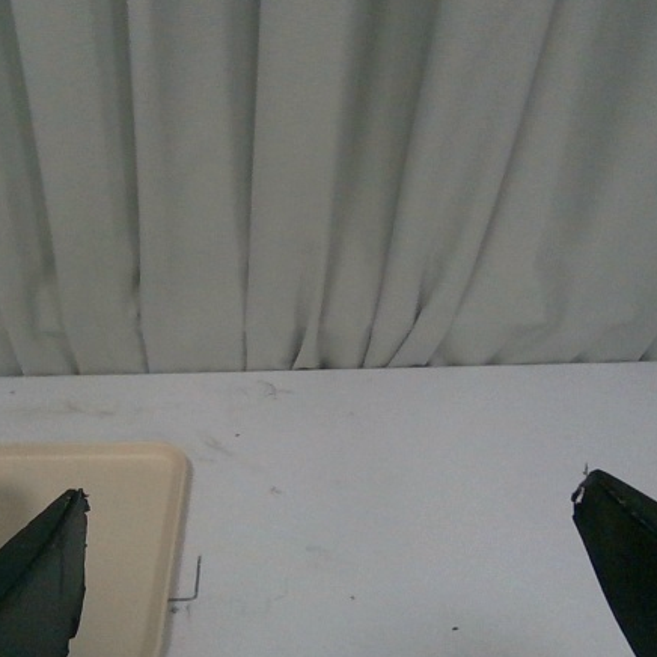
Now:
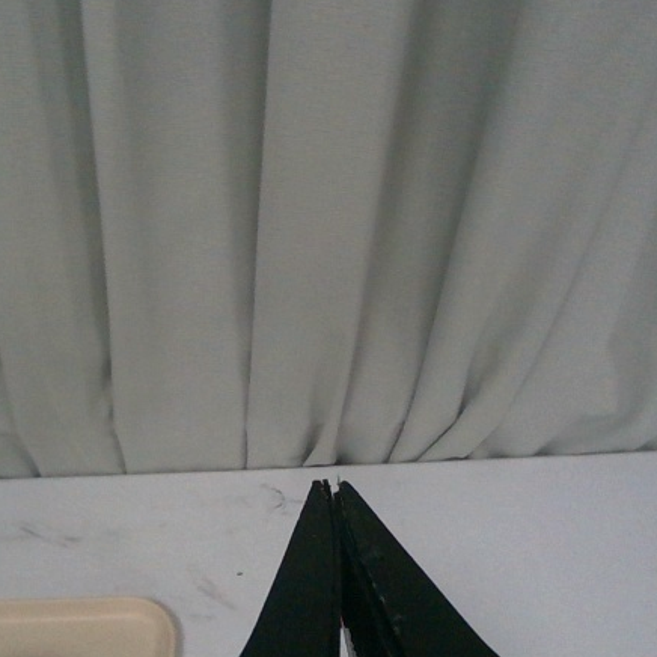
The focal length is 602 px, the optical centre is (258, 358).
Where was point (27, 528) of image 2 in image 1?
[71, 406]
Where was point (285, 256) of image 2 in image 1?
[273, 181]
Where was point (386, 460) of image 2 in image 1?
[360, 365]
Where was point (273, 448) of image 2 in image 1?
[267, 350]
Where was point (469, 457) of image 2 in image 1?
[428, 364]
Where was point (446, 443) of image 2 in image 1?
[408, 349]
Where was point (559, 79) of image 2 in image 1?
[470, 45]
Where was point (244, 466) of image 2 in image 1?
[244, 367]
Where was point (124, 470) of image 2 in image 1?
[147, 370]
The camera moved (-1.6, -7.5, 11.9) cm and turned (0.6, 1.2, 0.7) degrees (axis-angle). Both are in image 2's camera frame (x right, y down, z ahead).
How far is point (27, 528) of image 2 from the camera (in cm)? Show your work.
Same point in image 1: (71, 406)
Lens distortion: small
With the camera's turn undone = (71, 406) rotated by (-0.6, -1.2, -0.7) degrees = (58, 415)
Parallax in y = 415 - 528 = -113 px
Pixels from centre = 415 - 358 = 57 px
Depth = (focal length · move down - pixels from centre · move ahead) / parallax = (602 · (-7.5) - 57 · 11.9) / (-113) = (-4515 - 678.3) / (-113) = -5193.3 / (-113) = 46.0 cm
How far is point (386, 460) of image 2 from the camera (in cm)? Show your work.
Same point in image 1: (360, 365)
Lens distortion: small
With the camera's turn undone = (360, 365) rotated by (-0.6, -1.2, -0.7) degrees = (347, 370)
Parallax in y = 370 - 460 = -90 px
Pixels from centre = 370 - 358 = 12 px
Depth = (focal length · move down - pixels from centre · move ahead) / parallax = (602 · (-7.5) - 12 · 11.9) / (-90) = (-4515 - 142.8) / (-90) = -4657.8 / (-90) = 51.8 cm
